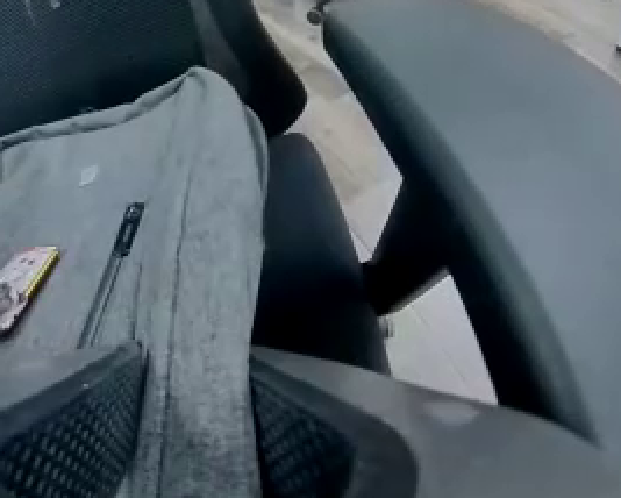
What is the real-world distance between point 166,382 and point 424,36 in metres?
0.157

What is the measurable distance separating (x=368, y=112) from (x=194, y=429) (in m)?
0.125

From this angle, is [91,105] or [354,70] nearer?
[354,70]

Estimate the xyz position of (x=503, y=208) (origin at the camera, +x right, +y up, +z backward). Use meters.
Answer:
(0.045, 0.008, -0.084)

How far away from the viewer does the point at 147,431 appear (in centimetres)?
10.2

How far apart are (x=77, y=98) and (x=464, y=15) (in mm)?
365

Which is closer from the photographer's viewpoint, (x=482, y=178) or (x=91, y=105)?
(x=482, y=178)

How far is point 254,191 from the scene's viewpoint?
0.143 m

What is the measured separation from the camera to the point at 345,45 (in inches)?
5.55

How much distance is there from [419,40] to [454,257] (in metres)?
0.086

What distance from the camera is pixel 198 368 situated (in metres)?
0.111

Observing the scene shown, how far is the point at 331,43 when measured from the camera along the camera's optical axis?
154 millimetres

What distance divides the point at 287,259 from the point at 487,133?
21.3cm

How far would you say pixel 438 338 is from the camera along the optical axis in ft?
2.261

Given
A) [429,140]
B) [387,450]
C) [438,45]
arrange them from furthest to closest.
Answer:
[438,45]
[429,140]
[387,450]

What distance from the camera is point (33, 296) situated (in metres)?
0.153

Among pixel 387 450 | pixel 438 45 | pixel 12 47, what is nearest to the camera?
pixel 387 450

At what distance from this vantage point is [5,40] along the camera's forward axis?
9.26 inches

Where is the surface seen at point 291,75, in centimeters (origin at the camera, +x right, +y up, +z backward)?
(-1.1, 17.7, -34.4)

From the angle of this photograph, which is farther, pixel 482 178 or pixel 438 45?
pixel 438 45

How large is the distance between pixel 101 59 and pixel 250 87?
0.162m

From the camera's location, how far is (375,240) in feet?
2.554

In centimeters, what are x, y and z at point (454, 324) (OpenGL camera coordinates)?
(27.3, -14.3, -69.9)
